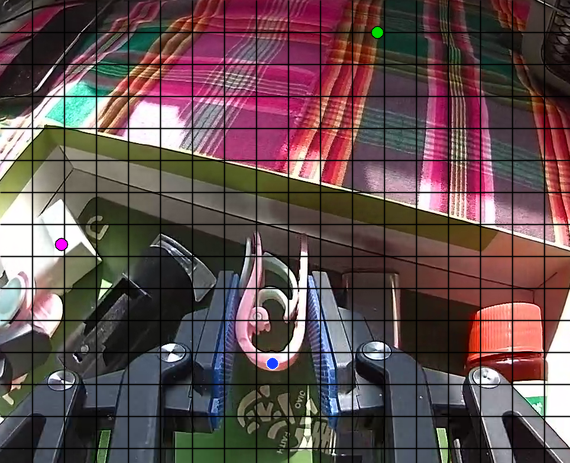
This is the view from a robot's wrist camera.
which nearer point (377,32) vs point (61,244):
point (61,244)
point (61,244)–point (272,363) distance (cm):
9.4
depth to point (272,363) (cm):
10.6
